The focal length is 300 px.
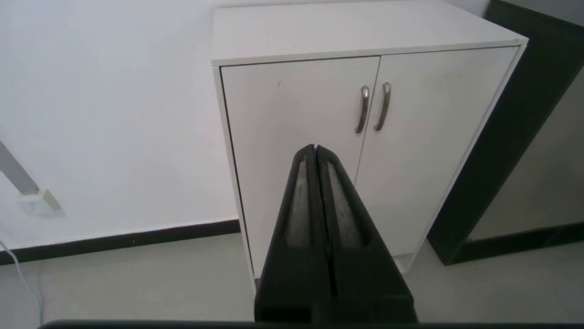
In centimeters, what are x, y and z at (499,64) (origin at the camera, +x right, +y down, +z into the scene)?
(37.5, -18.9, 52.9)

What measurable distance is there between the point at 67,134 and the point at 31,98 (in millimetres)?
112

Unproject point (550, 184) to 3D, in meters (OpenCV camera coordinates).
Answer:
(0.749, 0.043, 0.849)

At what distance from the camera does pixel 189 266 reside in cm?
106.2

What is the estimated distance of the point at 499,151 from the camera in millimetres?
780

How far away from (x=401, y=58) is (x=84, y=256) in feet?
4.00

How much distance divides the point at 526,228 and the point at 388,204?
648mm

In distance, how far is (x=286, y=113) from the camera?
0.49 m

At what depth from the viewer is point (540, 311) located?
993 mm

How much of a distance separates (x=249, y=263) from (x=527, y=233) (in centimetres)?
98.2

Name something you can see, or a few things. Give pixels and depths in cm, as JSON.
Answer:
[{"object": "cabinet", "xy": [365, 137], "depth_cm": 56.9}, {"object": "handles", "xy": [385, 107], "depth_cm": 51.5}]

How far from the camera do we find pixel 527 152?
2.371ft

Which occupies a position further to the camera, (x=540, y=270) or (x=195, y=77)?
(x=540, y=270)

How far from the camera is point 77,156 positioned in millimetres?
826

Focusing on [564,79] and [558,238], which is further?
[558,238]

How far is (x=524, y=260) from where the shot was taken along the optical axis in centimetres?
110.8

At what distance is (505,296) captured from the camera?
101.8cm

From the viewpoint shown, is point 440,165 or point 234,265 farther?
point 234,265
